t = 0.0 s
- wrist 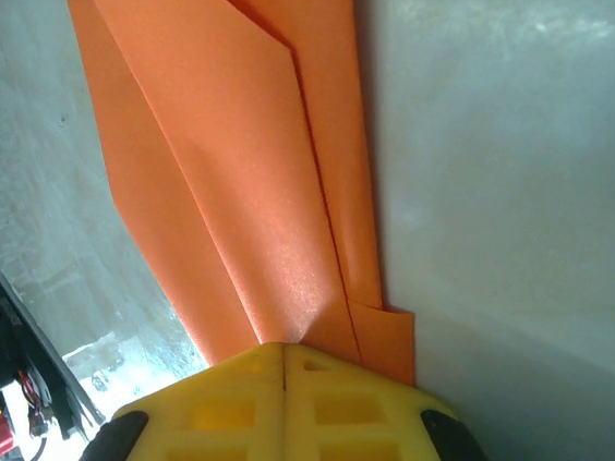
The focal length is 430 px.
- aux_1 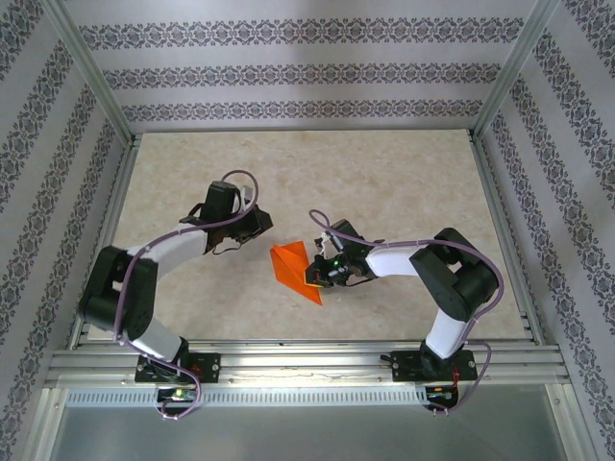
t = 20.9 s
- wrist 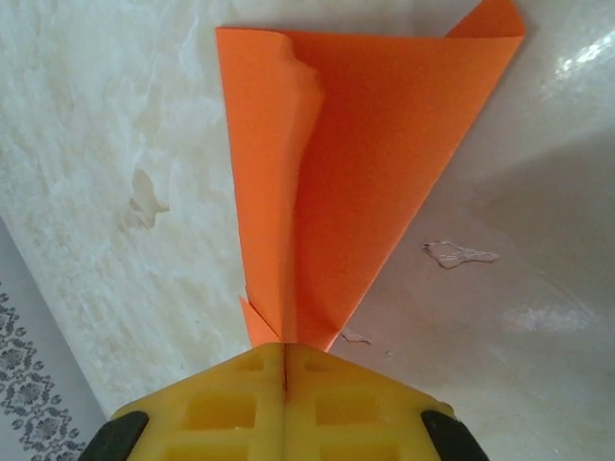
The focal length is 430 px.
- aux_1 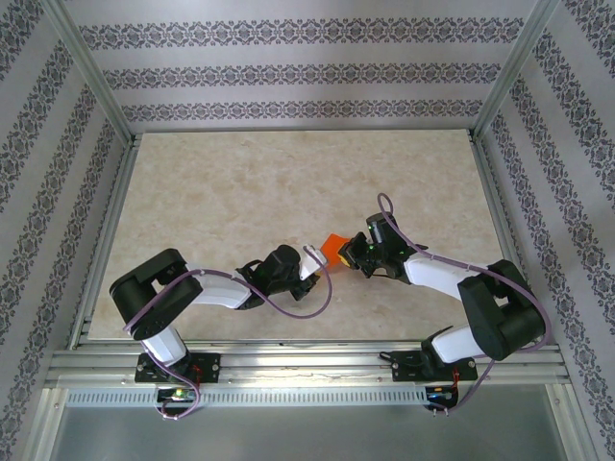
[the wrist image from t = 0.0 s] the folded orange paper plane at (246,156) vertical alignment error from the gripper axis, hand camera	Up by 4.7 centimeters
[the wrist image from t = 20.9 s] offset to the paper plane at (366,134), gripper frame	Right by 2.0 centimeters, up by 4.4 centimeters, forward by 2.7 centimeters
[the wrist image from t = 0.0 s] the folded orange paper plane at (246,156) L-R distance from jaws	Left by 0.6 centimeters
